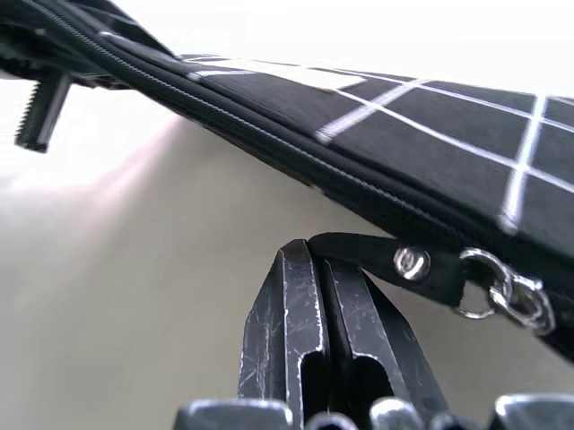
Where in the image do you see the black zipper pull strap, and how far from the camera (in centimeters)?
[360, 253], 7.5 centimeters

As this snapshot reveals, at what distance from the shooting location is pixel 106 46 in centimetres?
10.5

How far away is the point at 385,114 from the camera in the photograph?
0.09 metres

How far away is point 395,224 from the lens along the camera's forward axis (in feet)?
0.22

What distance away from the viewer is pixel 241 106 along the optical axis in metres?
0.09

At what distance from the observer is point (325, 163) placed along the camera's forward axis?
70 mm

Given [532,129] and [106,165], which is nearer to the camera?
[532,129]

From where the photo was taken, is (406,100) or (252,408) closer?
(252,408)

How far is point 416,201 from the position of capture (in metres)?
0.07

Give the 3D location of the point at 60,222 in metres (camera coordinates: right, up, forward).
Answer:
(-0.130, -0.005, 0.206)

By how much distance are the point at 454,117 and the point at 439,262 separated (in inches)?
1.81

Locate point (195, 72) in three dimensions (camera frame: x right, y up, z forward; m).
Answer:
(-0.023, 0.038, 0.095)

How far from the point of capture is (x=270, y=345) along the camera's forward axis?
0.06 meters

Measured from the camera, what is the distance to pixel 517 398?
0.05 meters

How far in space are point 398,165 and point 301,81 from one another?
0.160 ft

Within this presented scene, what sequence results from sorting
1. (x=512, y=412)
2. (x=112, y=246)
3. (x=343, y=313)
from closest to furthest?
(x=512, y=412) < (x=343, y=313) < (x=112, y=246)

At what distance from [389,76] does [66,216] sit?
0.627 ft
